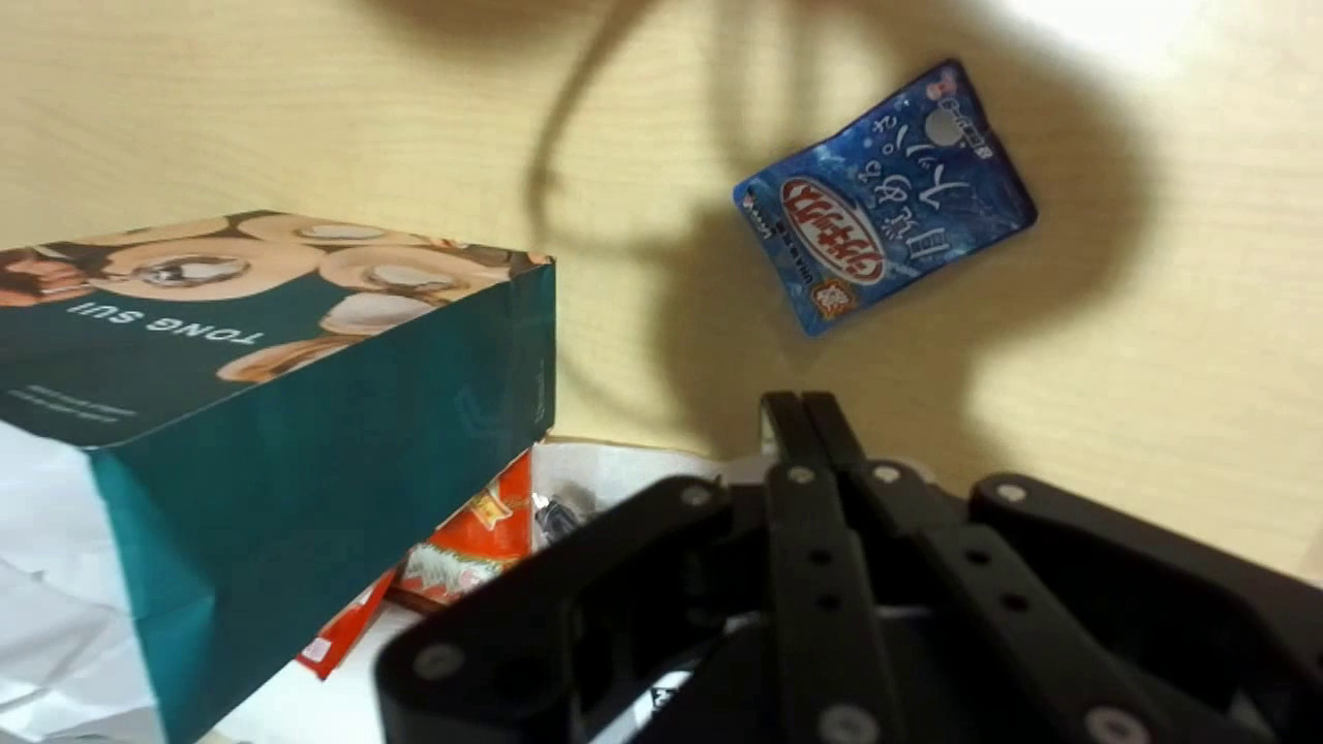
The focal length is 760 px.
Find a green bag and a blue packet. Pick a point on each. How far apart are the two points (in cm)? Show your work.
Green bag: at (341, 495), depth: about 28.4 cm
Blue packet: at (890, 203), depth: about 36.2 cm
Gap in the image plane: about 26.2 cm
Depth gap = 36.2 - 28.4 = 7.8 cm
Total distance = sqrt(gap in the image plane^2 + depth gap^2) = sqrt(26.2^2 + 7.8^2) = 27.3 cm
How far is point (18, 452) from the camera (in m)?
0.210
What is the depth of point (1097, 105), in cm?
33.3
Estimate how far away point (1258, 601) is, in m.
0.096
